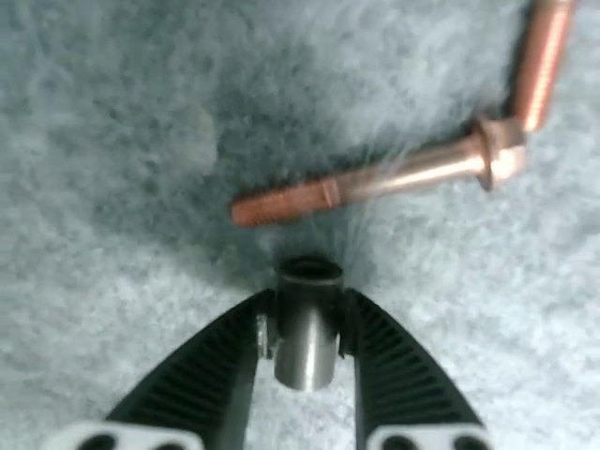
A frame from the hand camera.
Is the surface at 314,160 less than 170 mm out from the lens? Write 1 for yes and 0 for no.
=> 1
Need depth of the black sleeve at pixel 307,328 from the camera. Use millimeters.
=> 110 mm
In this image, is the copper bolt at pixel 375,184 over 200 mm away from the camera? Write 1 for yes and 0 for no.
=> 0
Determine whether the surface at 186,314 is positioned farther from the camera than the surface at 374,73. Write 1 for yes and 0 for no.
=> 1
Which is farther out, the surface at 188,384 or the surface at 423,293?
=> The surface at 423,293
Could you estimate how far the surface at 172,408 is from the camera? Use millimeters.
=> 81 mm
